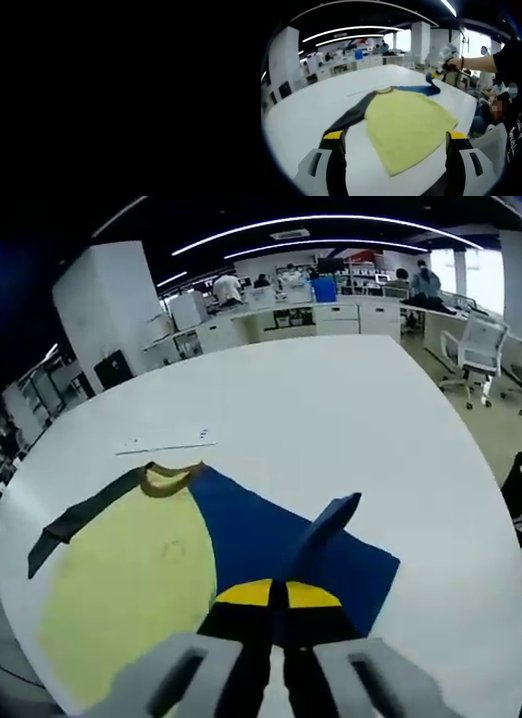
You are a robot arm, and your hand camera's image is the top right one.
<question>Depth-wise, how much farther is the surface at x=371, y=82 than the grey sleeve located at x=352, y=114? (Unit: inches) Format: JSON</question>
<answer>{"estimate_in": 12.5}</answer>
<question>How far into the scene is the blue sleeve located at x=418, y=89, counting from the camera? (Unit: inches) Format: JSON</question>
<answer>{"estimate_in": 21.4}</answer>
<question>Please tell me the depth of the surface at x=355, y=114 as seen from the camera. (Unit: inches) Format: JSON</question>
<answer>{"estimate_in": 12.8}</answer>
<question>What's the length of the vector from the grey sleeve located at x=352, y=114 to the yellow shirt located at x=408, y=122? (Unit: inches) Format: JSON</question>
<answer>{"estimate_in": 8.7}</answer>
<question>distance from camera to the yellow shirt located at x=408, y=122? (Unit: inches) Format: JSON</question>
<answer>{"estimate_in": 12.1}</answer>
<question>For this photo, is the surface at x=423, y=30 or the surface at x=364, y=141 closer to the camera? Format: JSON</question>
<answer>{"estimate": "surface at x=364, y=141"}</answer>
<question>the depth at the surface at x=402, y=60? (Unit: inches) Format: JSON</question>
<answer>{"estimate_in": 104.2}</answer>
